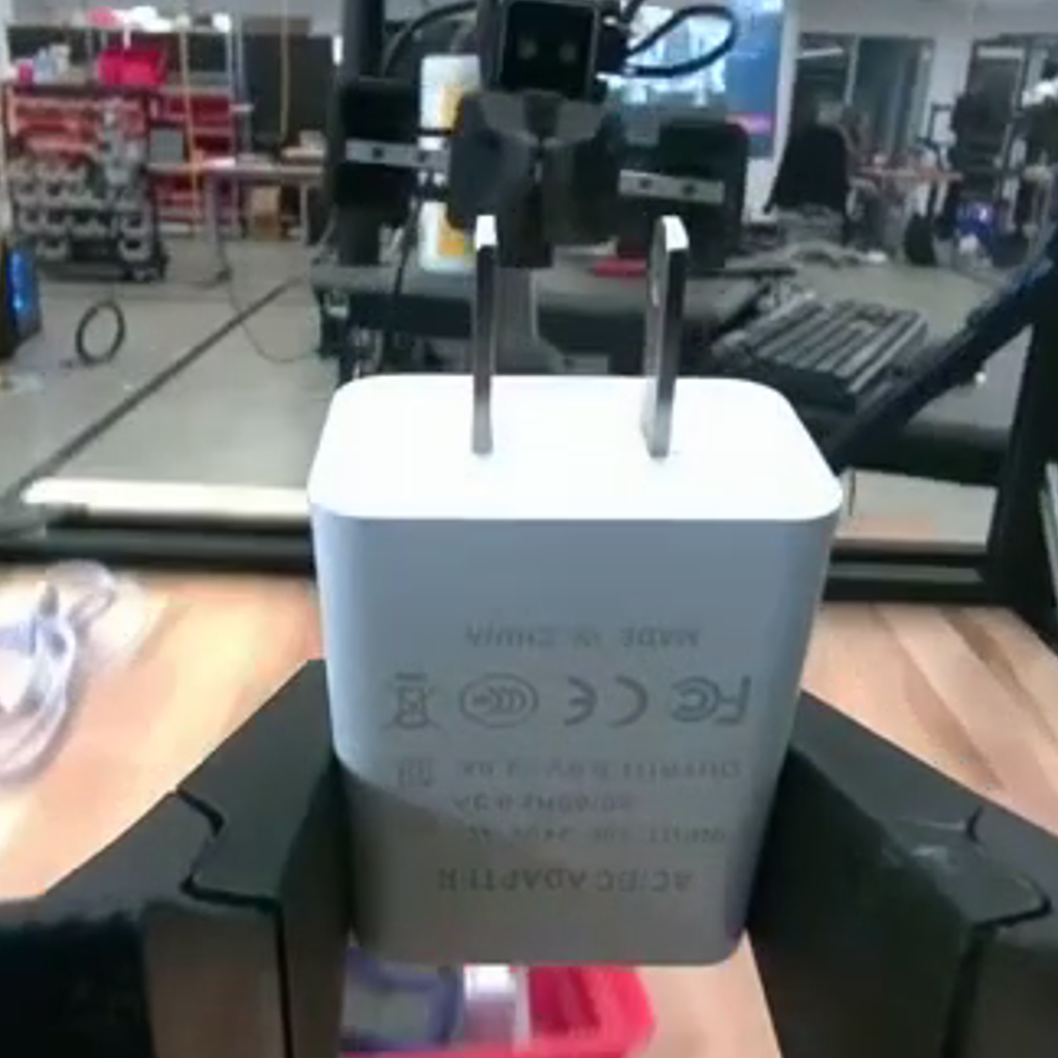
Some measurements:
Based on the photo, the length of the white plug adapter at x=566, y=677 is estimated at 2 in.
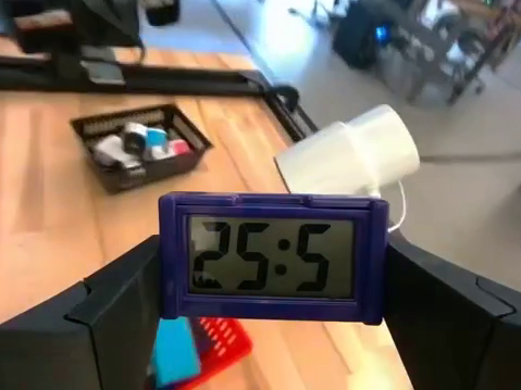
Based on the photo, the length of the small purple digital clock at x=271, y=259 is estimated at 2 in.
